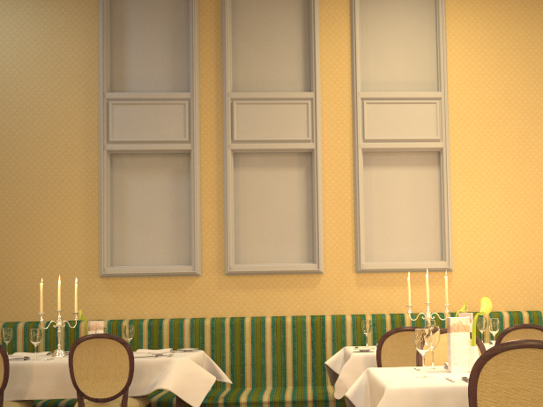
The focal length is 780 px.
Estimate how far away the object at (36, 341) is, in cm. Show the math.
Endpoints: (36, 327), (36, 359)
Actual span ~ 23.3 cm
Span in pixels = 359 - 327 = 32 px
Distance from the camera = focal length * actual span / span in pixels = 780 * 23.3 / 32 = 567.9 cm
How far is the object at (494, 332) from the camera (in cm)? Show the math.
Endpoints: (493, 317), (493, 345)
Actual span ~ 21.6 cm
Span in pixels = 345 - 317 = 28 px
Distance from the camera = focal length * actual span / span in pixels = 780 * 21.6 / 28 = 601.7 cm
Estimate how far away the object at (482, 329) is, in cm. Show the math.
Endpoints: (484, 296), (479, 353)
Actual span ~ 28.4 cm
Span in pixels = sqrt((484 - 479)**2 + (353 - 296)**2) = 57 px
Distance from the camera = focal length * actual span / span in pixels = 780 * 28.4 / 57 = 388.6 cm
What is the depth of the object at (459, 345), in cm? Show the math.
Endpoints: (459, 316), (459, 373)
Actual span ~ 28.8 cm
Span in pixels = 373 - 316 = 57 px
Distance from the camera = focal length * actual span / span in pixels = 780 * 28.8 / 57 = 394.1 cm
